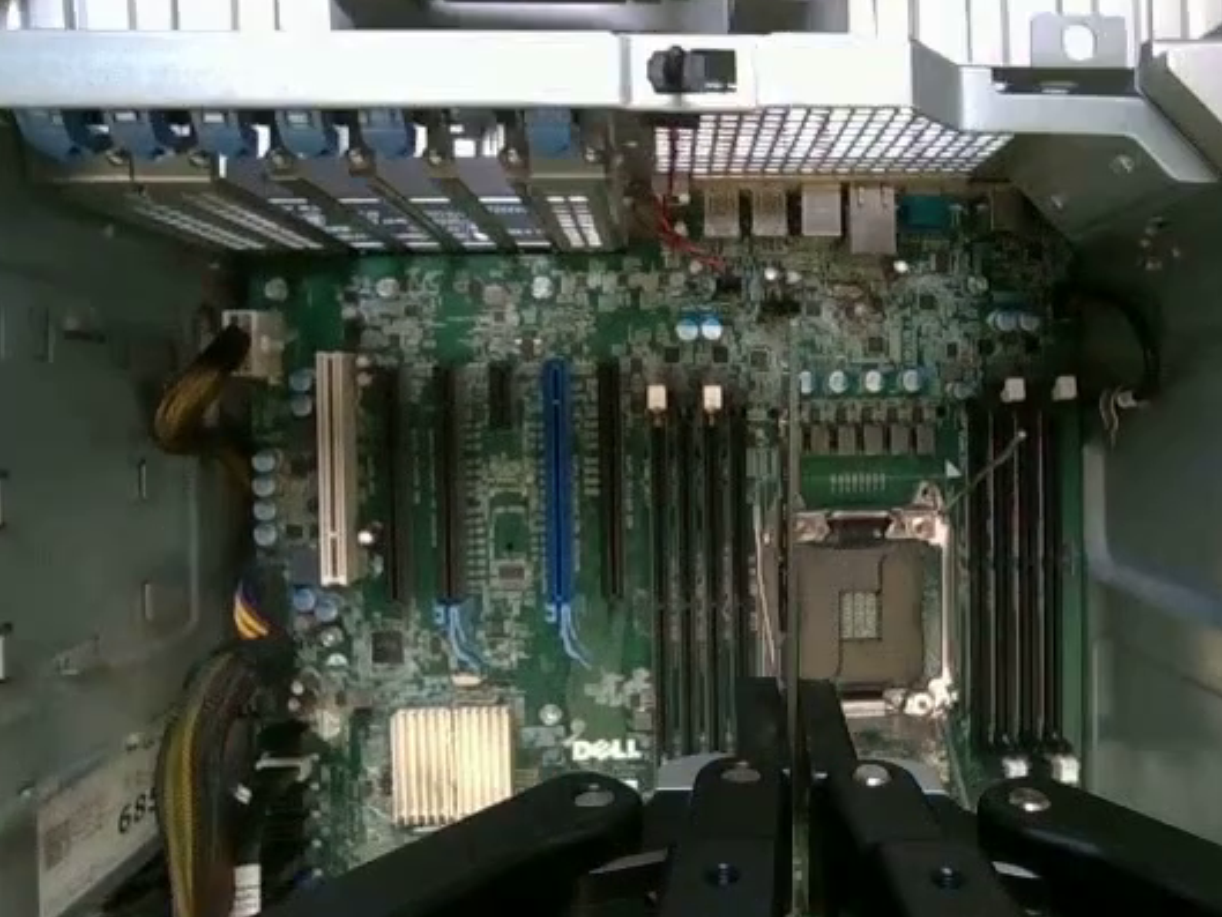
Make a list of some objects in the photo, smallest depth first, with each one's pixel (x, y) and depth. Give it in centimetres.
- black cable bundle: [183, 407], 27.5 cm
- silver heatsink: [449, 765], 34.7 cm
- green circuit board: [578, 470], 35.1 cm

